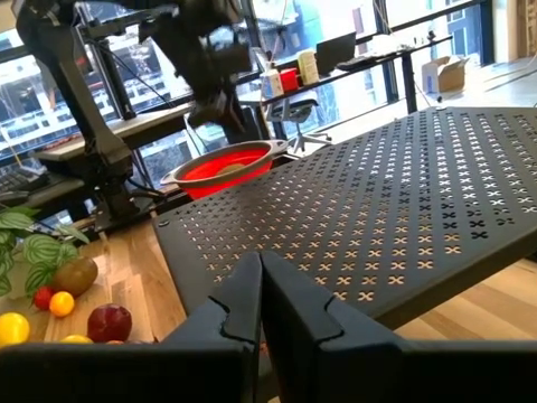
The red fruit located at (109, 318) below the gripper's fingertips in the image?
Yes.
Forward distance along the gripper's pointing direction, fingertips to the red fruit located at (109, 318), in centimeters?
About 23.4 cm, forward only.
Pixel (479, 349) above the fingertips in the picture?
No.
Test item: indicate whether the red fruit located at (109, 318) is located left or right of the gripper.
The answer is left.
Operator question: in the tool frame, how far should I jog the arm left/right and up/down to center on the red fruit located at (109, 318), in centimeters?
The gripper should go 14.6 cm to the left and 20.4 cm down.
